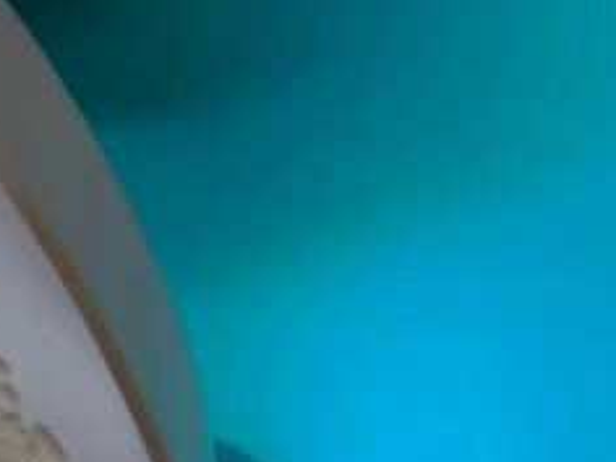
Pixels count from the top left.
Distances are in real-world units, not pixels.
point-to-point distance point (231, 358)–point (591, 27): 13 cm
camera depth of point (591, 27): 19 cm
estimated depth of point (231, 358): 25 cm
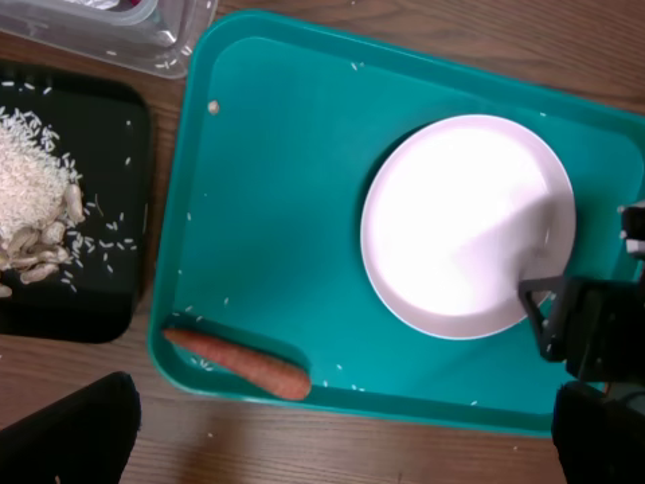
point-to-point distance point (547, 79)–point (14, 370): 50 cm
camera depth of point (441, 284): 38 cm
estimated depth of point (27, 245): 34 cm
